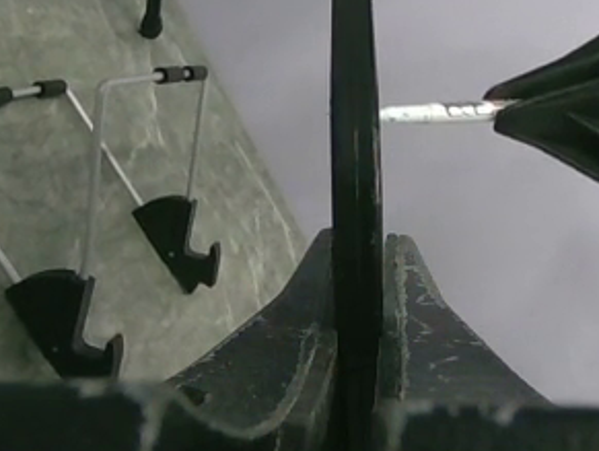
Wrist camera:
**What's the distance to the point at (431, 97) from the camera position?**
0.814 m

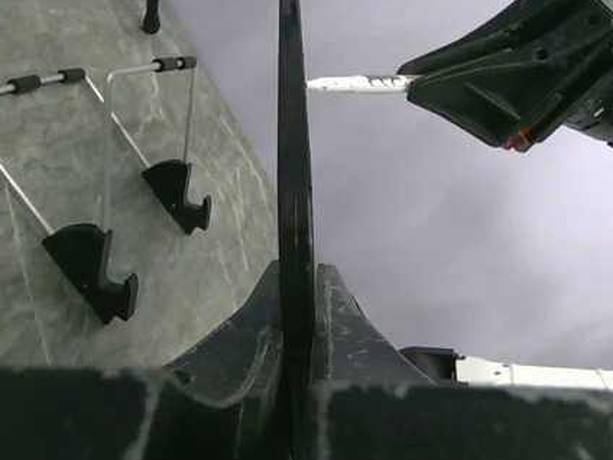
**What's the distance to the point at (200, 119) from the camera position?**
0.667 m

